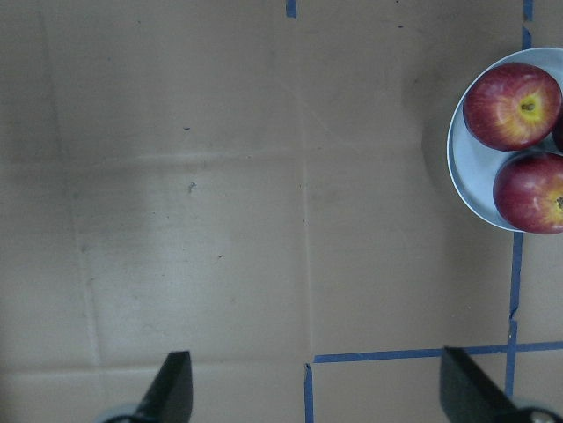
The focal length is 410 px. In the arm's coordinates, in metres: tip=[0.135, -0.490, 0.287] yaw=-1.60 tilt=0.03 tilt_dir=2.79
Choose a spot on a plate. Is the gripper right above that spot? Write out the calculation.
Plate: pixel (471, 167)
Going straight down, the gripper lands at: (297, 232)
Offset right in the picture ≈ 0.184 m
Offset up in the picture ≈ 0.068 m
Picture right, in the arm's axes = (cos(yaw), sin(yaw)) = (cos(-1.60), sin(-1.60)) = (-0.029, -1.000)
Picture up, in the arm's axes = (-sin(yaw), cos(yaw)) = (1.000, -0.029)
Move = offset right · picture right + offset up · picture up = 0.184 · (-0.029, -1.000) + 0.068 · (1.000, -0.029) = (0.063, -0.186) m
Target = tip + move = (0.135, -0.490) + (0.063, -0.186) = (0.198, -0.676) m
Distance to move = √(0.063² + (-0.186)²) = 0.196 m
Lined up (within 0.02 m)? 0.196 ≥ 0.02, so no
